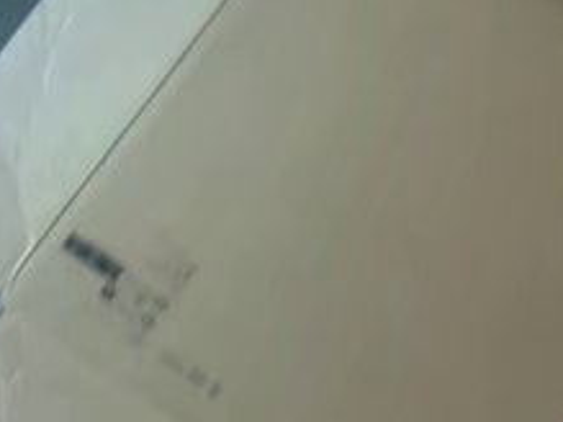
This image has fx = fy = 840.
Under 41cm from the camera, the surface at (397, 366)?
no

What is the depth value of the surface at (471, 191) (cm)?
approximately 91.3cm

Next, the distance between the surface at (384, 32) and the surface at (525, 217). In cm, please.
approximately 25.5cm

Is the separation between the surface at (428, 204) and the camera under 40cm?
no

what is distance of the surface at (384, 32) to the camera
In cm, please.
approximately 91.1cm

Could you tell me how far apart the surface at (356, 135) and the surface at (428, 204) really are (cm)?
approximately 10.9cm

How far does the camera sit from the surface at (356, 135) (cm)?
approximately 91.6cm

